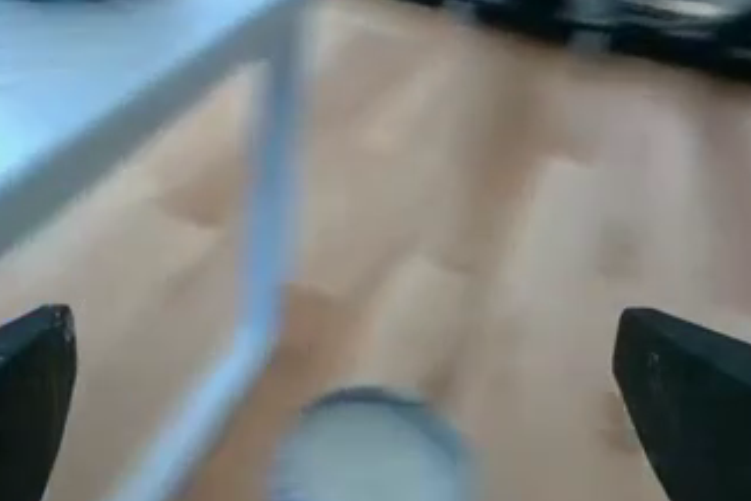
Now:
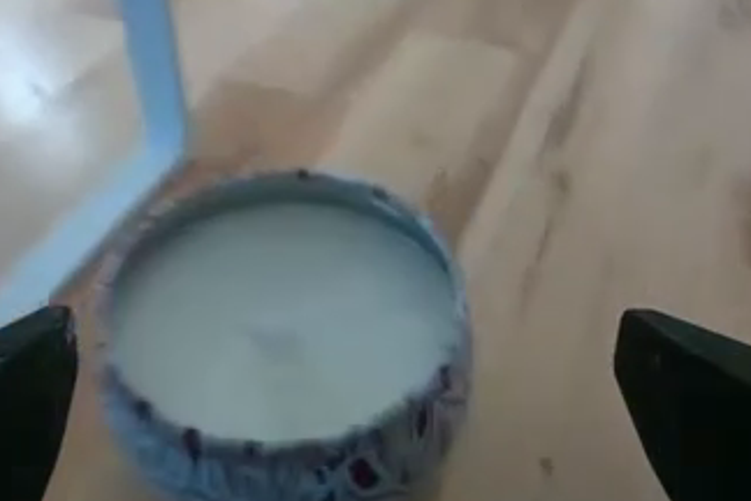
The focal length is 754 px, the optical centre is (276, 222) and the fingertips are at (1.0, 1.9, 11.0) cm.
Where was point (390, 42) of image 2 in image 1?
[394, 259]
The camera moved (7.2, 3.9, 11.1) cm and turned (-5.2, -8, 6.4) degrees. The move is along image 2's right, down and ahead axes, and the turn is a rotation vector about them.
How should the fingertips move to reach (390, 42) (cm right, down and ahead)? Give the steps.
Match in image 1: (394, 259)
Lens distortion: small
With the camera's turn undone = (394, 259) rotated by (5.2, 8, -6.4) degrees = (505, 171)
Disparity in y = 171 - 42 = 129 px
Pixels from centre = 171 - 222 = -51 px
Depth = (focal length * move down - pixels from centre * move ahead) / disparity = (754 * 3.9 - (-51) * 11.1) / 129 = (2940.6 - (-566.1)) / 129 = 3506.7 / 129 = 27.2 cm
Right of the camera = (x - centre x) * depth / focal length = (390 - 276) * 27.2 / 754 = 4.1 cm
Down from the camera = (y - centre y) * depth / focal length = (42 - 222) * 27.2 / 754 = -6.5 cm
Offset = (right, down, depth) - fingertips = (4.1, -6.5, 27.2) - (1.0, 1.9, 11.0) = (3.1, -8.4, 16.2) cm
Would closing now pinch that exact spot? no
